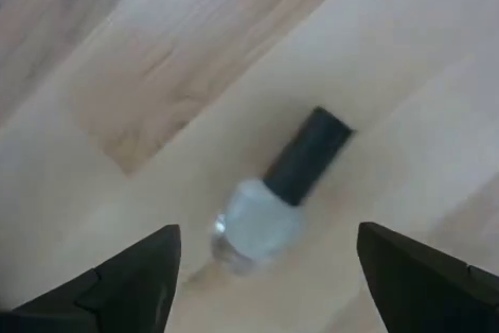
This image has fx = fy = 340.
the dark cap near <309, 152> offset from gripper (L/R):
Right 1.3 cm
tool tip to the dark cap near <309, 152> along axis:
1.7 cm
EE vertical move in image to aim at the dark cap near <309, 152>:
Up
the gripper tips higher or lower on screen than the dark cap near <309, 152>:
Lower
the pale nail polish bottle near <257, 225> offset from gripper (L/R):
Left 0.5 cm
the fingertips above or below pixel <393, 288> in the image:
Above
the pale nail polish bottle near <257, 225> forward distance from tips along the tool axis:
1.4 cm
